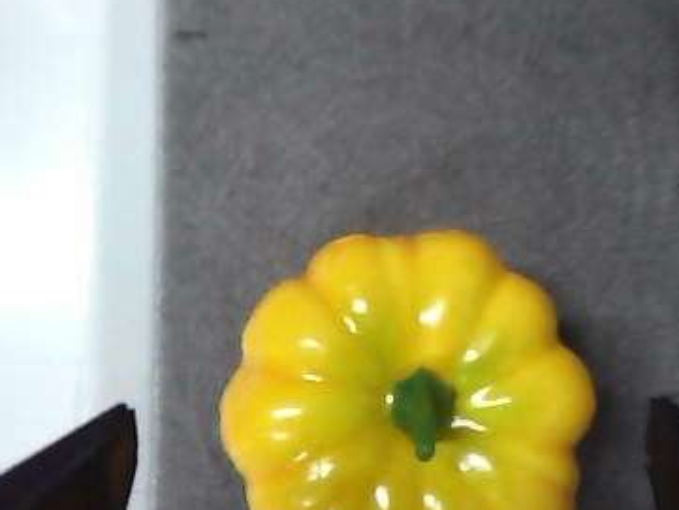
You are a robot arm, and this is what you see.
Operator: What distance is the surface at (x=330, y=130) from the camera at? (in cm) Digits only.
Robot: 23.4
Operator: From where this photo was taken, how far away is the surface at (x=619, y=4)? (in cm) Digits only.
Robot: 23.5
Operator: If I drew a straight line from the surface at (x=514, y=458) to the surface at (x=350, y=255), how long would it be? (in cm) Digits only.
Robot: 5.5
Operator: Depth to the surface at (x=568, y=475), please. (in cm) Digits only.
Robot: 17.4
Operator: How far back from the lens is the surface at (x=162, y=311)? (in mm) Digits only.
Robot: 230
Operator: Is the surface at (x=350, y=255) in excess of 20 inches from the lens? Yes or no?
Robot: No
